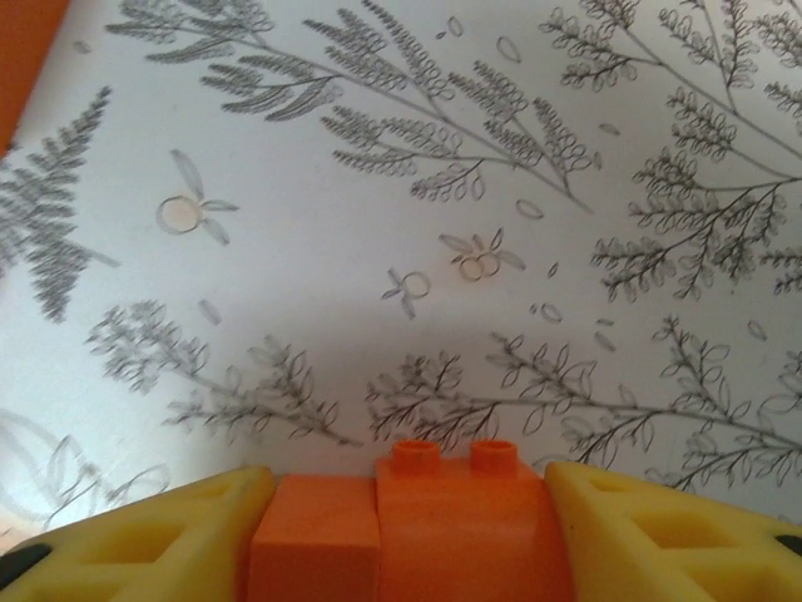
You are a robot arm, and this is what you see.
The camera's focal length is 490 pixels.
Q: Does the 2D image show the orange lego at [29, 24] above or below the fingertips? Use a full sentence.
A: The orange lego at [29, 24] appears above the fingertips in the 2D image.
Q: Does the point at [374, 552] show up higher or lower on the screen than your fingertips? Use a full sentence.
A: In the photo, the point at [374, 552] appears lower than the fingertips.
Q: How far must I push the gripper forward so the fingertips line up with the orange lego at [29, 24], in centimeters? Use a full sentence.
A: The axial distance from the jaws to the orange lego at [29, 24] is 3.9 centimeters.
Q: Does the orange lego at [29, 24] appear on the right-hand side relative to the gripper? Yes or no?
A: No
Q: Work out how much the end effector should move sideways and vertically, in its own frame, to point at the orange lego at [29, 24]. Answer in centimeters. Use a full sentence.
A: Move the gripper 7.4 centimeters to the left and 8.0 centimeters up.
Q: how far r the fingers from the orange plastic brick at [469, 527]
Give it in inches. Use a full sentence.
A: Measured from the fingertips, the orange plastic brick at [469, 527] is 0.6 inches away.
